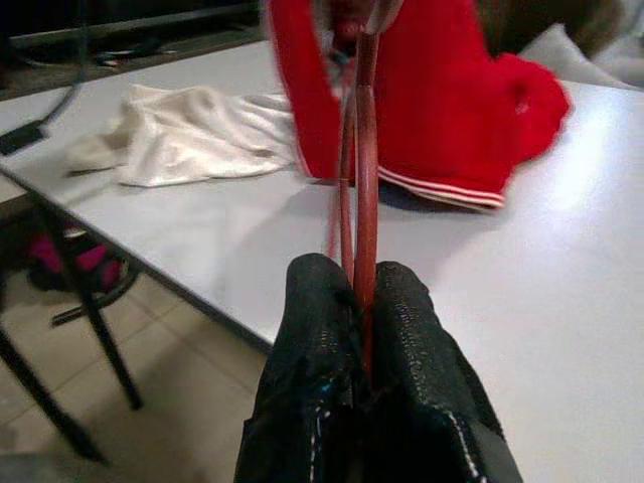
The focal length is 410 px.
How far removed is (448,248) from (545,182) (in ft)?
0.496

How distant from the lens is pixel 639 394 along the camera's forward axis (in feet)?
0.662

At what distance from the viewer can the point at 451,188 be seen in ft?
1.036

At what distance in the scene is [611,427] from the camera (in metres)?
0.189

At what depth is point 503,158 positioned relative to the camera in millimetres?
325

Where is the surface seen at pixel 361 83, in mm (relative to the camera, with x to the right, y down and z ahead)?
(10, -39, 101)

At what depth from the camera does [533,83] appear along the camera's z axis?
0.458m

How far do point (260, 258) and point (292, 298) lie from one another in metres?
0.220

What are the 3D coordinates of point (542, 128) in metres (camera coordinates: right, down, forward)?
(0.242, -0.120, 0.437)

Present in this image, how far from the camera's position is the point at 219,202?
1.173 feet

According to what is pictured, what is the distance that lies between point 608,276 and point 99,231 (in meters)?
0.378

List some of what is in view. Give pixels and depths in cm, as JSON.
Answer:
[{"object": "red shirt", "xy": [433, 90], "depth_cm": 27.9}]

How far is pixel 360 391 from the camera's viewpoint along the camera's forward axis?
0.062 metres

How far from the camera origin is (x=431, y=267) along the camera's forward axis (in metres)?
0.278

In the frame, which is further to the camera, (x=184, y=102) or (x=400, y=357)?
(x=184, y=102)

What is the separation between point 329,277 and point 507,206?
305 millimetres

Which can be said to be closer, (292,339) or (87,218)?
(292,339)

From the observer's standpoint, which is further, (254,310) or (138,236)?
(138,236)
